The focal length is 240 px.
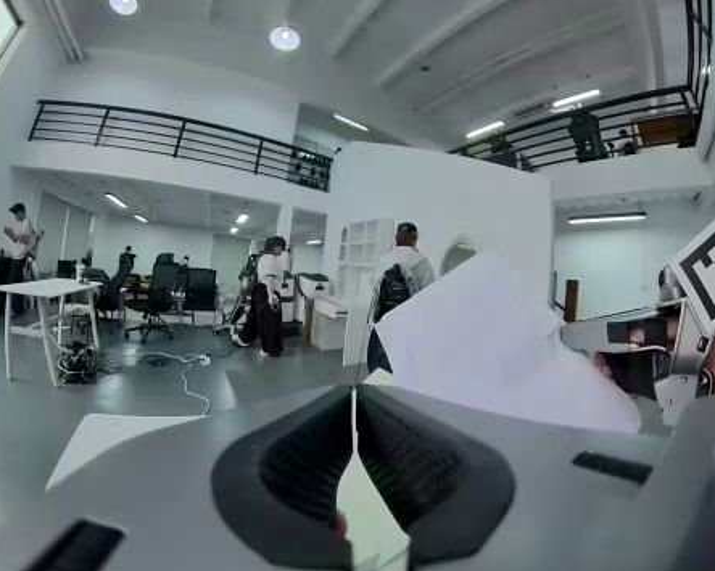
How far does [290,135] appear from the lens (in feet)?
16.589

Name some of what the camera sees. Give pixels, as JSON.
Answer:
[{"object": "sheet", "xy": [500, 340]}, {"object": "thin pale strip", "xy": [369, 542]}]

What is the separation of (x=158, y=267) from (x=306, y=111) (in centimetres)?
587.9

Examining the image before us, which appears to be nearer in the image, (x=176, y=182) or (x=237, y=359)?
(x=237, y=359)

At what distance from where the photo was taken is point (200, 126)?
385.2 centimetres

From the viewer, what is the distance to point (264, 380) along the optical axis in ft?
7.988

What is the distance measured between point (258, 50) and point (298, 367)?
6948 mm

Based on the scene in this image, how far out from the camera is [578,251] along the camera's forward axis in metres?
3.702

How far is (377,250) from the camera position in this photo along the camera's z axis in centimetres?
337.3

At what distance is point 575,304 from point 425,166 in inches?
113.43

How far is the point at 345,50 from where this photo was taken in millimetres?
4923

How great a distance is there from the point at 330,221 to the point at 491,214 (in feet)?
11.763

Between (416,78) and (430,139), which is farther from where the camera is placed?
(430,139)

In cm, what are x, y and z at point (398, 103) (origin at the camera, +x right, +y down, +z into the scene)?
(131.8, -574.6, 647.4)

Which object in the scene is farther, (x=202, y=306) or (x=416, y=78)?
(x=416, y=78)

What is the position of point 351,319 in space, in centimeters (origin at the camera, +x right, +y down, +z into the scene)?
(-7.3, 44.1, 315.5)

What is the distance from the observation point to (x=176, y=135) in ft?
11.962

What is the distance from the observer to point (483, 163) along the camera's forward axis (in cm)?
232.2
